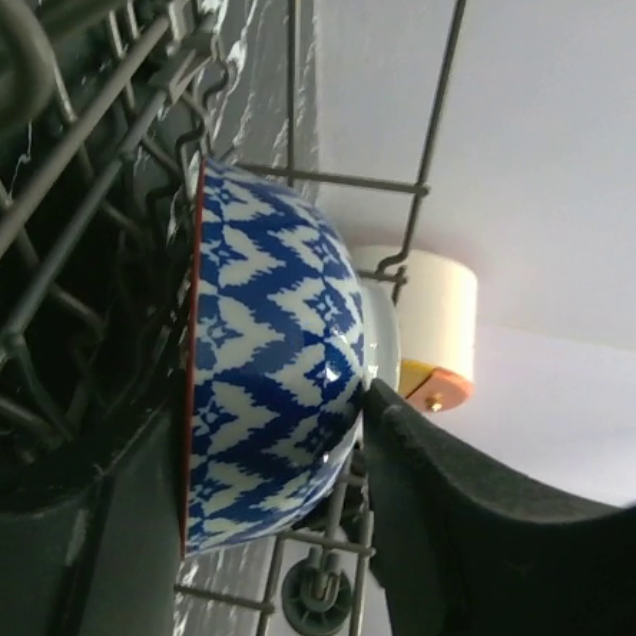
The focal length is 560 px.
| the blue-white patterned bowl real-world length (centimeters) | 8.9 |
| the blue-white patterned bowl depth (from camera) (centimeters) | 12.1 |
